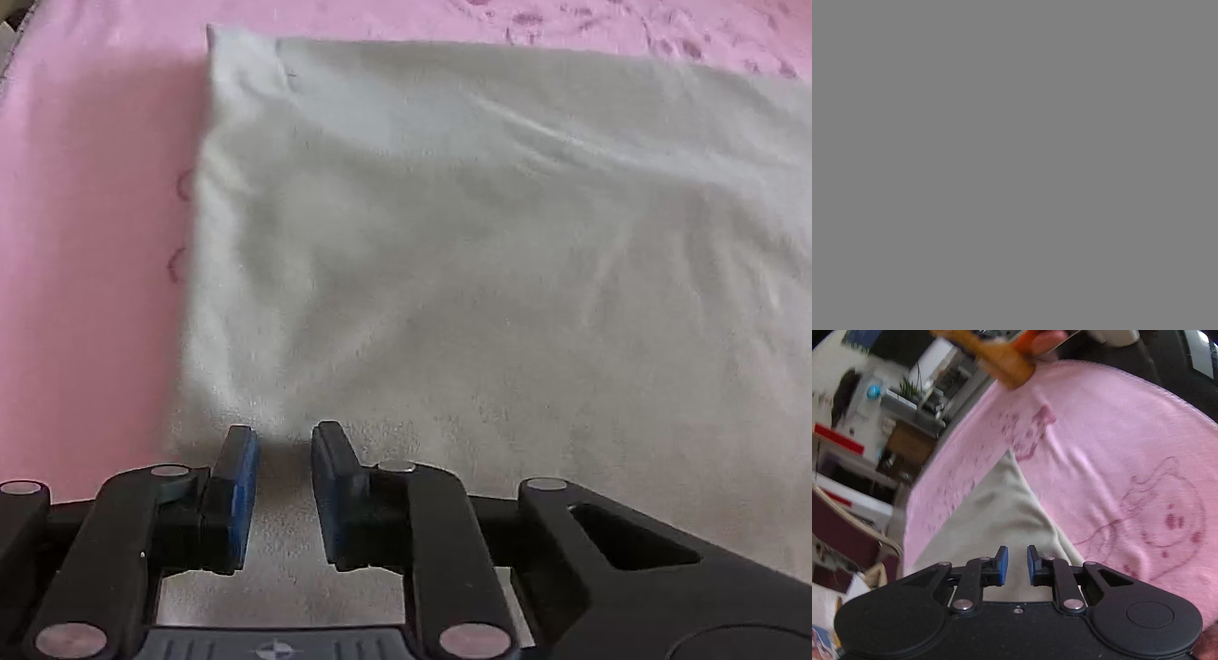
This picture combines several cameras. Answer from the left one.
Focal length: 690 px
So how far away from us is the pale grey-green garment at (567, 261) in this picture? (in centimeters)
21
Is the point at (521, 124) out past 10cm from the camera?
Yes
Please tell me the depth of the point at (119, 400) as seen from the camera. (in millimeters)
179
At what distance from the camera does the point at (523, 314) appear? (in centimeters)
20
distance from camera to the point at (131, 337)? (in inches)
7
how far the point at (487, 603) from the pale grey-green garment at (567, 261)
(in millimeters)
156
